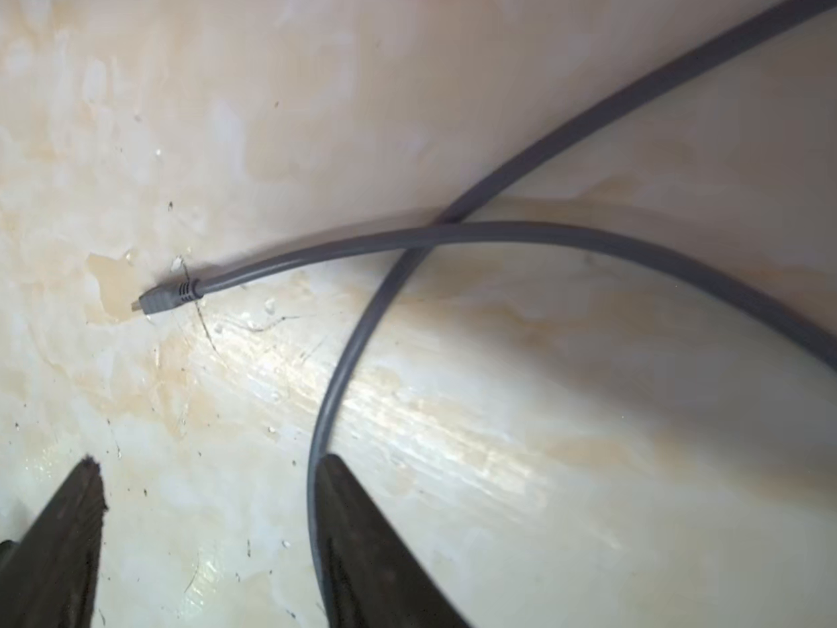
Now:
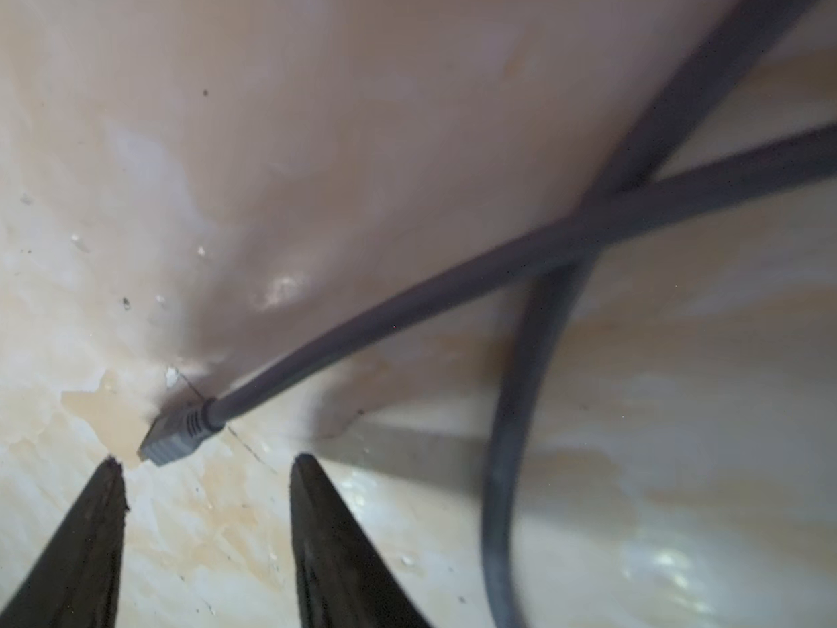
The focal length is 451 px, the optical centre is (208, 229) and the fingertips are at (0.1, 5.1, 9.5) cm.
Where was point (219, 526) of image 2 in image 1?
[158, 382]
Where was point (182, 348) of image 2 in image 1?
[193, 247]
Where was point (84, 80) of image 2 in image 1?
[212, 67]
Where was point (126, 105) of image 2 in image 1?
[230, 92]
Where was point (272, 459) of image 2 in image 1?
[218, 338]
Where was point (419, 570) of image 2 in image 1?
[277, 436]
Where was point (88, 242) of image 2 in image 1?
[165, 158]
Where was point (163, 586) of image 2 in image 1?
[90, 426]
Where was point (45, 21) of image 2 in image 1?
[205, 27]
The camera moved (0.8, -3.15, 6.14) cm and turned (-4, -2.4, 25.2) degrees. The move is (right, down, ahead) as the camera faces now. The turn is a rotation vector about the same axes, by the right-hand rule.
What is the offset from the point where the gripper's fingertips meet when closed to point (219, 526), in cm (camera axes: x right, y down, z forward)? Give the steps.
Same point in image 1: (158, 382)
Lens distortion: small
Without the rotation = (158, 382) rotated by (4, 2.4, -25.2) degrees = (239, 351)
Disparity in y = 351 - 526 = -175 px
Pixels from centre = 351 - 229 = 122 px
Depth = (focal length * move down - pixels from centre * move ahead) / disparity = (451 * (-3.15) - 122 * 6.14) / (-175) = (-1420.65 - 749.08) / (-175) = -2169.73 / (-175) = 12.4 cm
Right of the camera: about 0.3 cm
Down from the camera: about 7.6 cm
From the fingertips = (right, down, depth) - fingertips = (0.3, 7.6, 12.4) - (0.1, 5.1, 9.5) = (0.2, 2.5, 2.9) cm
Would closing now pinch that exact spot? no
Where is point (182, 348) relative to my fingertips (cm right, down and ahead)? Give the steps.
Same point in image 1: (193, 247)
Lens distortion: small
Without the rotation = (193, 247) rotated by (4, 2.4, -25.2) degrees = (214, 217)
Disparity in y = 217 - 348 = -131 px
Pixels from centre = 217 - 229 = -12 px
Depth = (focal length * move down - pixels from centre * move ahead) / disparity = (451 * (-3.15) - (-12) * 6.14) / (-131) = (-1420.65 - (-73.68)) / (-131) = -1346.97 / (-131) = 10.3 cm
Right of the camera = (x - centre x) * depth / focal length = (182 - 208) * 10.3 / 451 = -0.6 cm
Down from the camera = (y - centre y) * depth / focal length = (348 - 229) * 10.3 / 451 = 2.7 cm
From the fingertips = (right, down, depth) - fingertips = (-0.6, 2.7, 10.3) - (0.1, 5.1, 9.5) = (-0.7, -2.4, 0.8) cm
Would closing now pinch that exact spot? no
